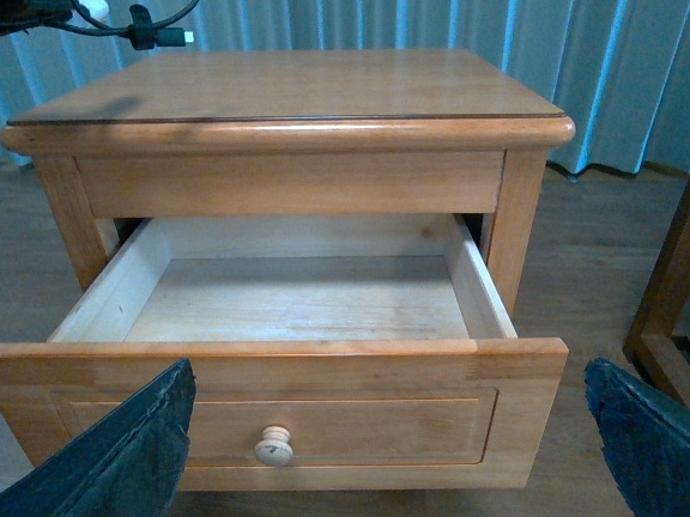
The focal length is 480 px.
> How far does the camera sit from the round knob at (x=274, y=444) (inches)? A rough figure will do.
Around 12 inches.
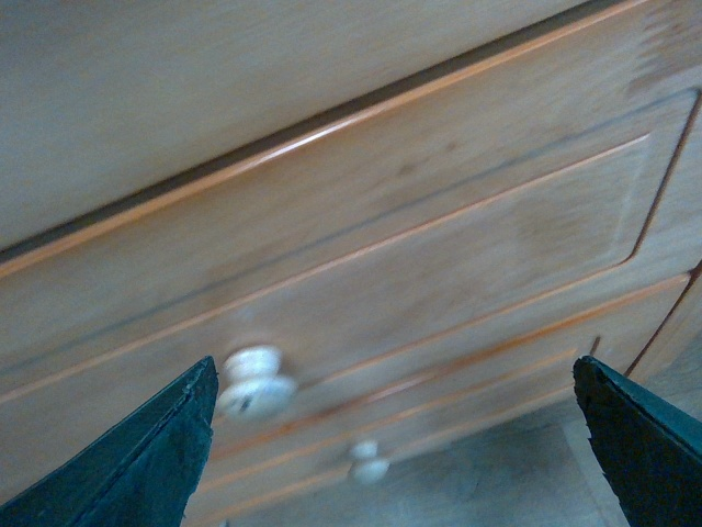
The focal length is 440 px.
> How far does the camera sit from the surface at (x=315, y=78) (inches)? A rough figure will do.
Around 3 inches.
